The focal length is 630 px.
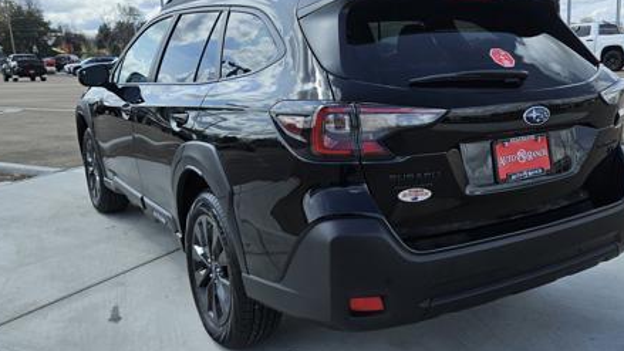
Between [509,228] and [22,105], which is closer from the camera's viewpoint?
[509,228]

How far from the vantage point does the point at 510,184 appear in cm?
247

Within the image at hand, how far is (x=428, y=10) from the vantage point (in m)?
2.63

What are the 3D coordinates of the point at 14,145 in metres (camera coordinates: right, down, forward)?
(-4.49, -0.46, 10.02)

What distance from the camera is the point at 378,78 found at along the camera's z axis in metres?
2.32

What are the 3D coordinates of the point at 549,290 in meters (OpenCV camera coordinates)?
(1.37, 0.67, 3.57)

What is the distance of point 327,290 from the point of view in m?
2.28

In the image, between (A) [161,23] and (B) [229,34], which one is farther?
(A) [161,23]

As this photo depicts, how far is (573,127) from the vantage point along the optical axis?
264cm

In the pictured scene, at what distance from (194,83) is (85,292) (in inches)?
60.3

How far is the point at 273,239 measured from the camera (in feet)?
8.19

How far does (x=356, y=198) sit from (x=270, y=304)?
0.65 metres

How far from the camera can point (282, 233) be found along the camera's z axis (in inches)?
96.3

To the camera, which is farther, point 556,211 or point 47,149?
point 47,149

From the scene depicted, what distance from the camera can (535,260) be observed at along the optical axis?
250cm

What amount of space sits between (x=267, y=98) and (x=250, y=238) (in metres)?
0.58

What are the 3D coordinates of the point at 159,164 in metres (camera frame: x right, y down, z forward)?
(-0.87, -0.07, 3.71)

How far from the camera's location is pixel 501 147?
2.42 metres

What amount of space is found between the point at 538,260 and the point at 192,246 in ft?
5.64

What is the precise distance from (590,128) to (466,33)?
27.7 inches

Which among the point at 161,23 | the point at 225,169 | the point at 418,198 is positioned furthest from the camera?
the point at 161,23

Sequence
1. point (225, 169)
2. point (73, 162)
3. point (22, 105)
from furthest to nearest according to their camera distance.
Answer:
point (22, 105) → point (73, 162) → point (225, 169)

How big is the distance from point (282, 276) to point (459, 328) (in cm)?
118
